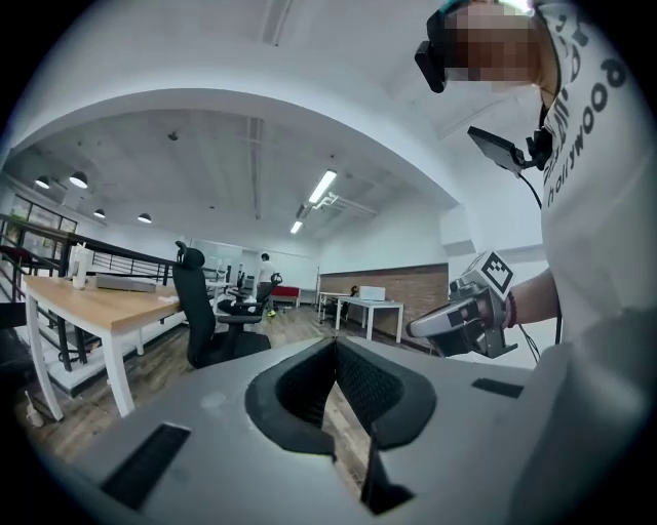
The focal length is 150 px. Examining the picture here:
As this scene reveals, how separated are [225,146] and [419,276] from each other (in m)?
4.516

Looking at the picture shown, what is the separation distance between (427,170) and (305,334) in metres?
3.074

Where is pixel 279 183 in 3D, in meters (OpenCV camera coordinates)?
(-1.306, -1.989, 3.577)

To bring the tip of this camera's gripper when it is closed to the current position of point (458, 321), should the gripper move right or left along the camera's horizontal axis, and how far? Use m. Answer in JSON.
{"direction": "right", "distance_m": 0.168}

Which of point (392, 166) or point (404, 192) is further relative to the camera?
point (404, 192)

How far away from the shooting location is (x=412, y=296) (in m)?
2.537

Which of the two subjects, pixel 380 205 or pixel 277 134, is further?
pixel 380 205

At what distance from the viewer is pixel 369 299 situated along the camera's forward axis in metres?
2.790

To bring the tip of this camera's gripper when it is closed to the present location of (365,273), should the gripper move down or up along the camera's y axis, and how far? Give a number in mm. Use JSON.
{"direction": "down", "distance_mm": 240}

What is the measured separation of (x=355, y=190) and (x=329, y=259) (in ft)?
9.406

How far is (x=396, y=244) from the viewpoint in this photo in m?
2.922

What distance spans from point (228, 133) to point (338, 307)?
4.185 metres

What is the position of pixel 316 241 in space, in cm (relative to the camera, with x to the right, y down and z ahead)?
(-63.0, -85.7, 657.7)

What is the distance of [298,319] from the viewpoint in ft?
12.326

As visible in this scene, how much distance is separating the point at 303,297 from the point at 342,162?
4.870 metres

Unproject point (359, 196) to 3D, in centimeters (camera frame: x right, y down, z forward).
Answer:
(66.8, -153.8, 346.8)

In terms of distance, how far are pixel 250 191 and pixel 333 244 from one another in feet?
10.374

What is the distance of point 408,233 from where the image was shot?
2.685m

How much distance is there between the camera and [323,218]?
16.345 feet

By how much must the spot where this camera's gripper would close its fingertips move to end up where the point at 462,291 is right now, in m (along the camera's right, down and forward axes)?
(0.207, -0.003, 0.099)

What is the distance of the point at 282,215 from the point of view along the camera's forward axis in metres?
5.328

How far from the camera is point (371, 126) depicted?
42.16 inches

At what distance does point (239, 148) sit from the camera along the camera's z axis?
2473 millimetres

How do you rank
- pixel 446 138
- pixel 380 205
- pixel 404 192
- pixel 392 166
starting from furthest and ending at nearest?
pixel 380 205 → pixel 404 192 → pixel 446 138 → pixel 392 166

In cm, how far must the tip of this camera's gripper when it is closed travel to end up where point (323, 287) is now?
578.0

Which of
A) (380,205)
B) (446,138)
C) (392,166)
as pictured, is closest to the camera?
(392,166)
